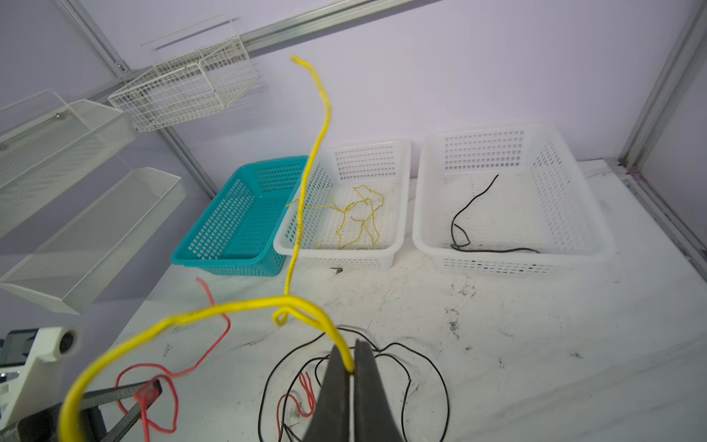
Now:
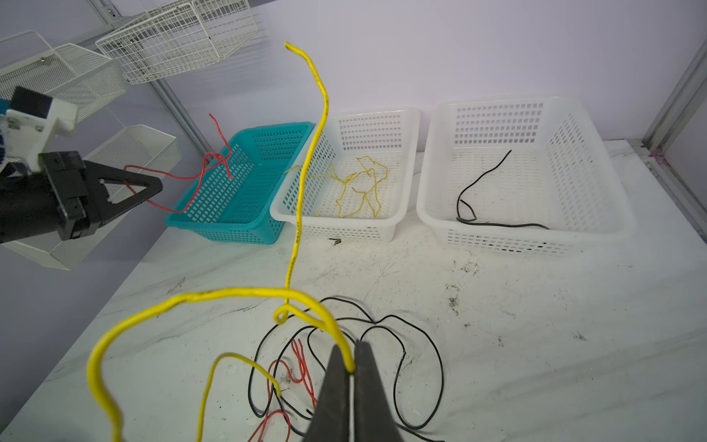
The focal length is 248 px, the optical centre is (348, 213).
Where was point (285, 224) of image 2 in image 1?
[287, 257]
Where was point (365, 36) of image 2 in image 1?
[355, 78]
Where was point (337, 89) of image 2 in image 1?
[332, 125]
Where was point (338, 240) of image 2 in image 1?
[340, 269]
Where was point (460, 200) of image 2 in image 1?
[453, 224]
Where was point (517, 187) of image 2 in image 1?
[507, 209]
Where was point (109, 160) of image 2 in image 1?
[117, 202]
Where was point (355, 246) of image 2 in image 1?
[356, 274]
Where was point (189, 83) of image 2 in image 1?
[192, 124]
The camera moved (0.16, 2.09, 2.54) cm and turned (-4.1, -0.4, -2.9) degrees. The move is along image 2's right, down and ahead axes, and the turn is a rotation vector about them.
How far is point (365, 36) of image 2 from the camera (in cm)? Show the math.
Match in image 1: (355, 78)
Lens distortion: small, but non-square pixels can throw off triangulation
Depth ≈ 51.9 cm
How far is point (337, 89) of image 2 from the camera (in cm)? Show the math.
Match in image 1: (332, 125)
Lens distortion: small, but non-square pixels can throw off triangulation
Depth ≈ 61.4 cm
